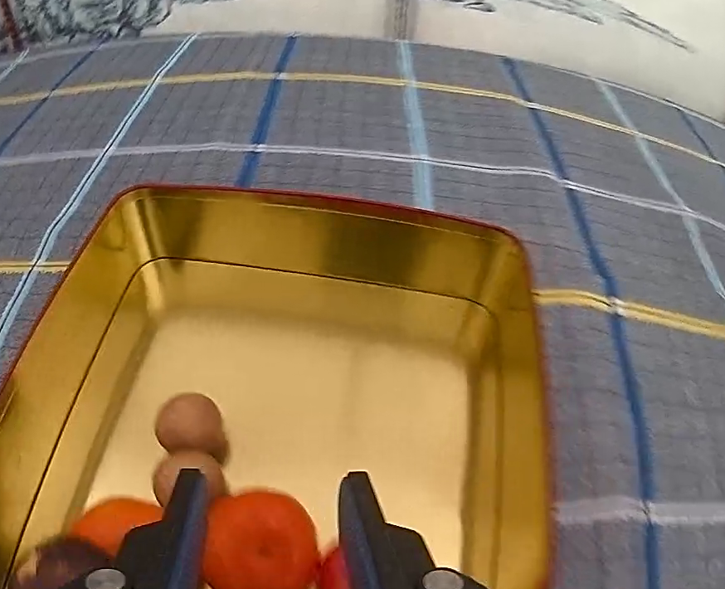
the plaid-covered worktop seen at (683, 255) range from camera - 11.6 inches
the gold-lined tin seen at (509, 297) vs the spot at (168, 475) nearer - The spot at (168, 475)
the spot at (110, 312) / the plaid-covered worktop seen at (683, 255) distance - 13.5 inches
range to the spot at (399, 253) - 8.8 inches
